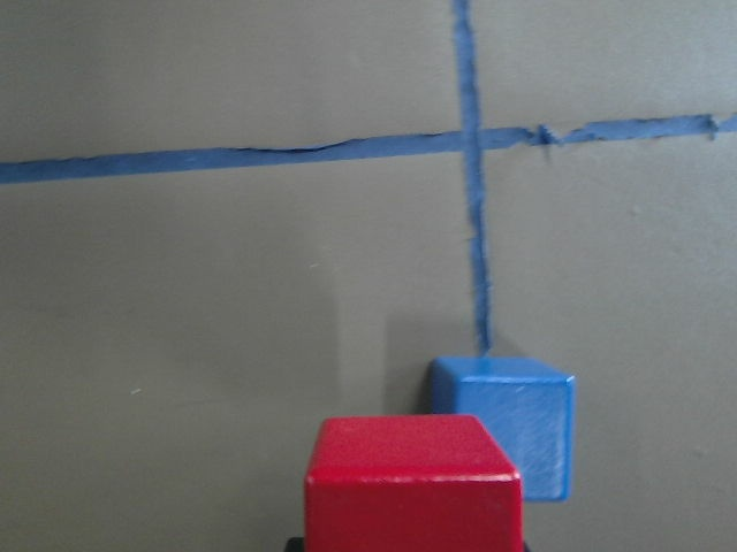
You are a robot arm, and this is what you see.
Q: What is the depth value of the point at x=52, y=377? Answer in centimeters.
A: 24.8 cm
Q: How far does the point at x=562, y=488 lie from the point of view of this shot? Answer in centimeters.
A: 21.4 cm
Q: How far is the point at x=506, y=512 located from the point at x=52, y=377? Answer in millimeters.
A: 214 mm
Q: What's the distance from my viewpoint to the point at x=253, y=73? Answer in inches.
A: 10.0 in
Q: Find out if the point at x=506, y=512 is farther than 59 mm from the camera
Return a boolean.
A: true
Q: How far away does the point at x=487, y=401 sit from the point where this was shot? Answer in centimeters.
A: 21.2 cm
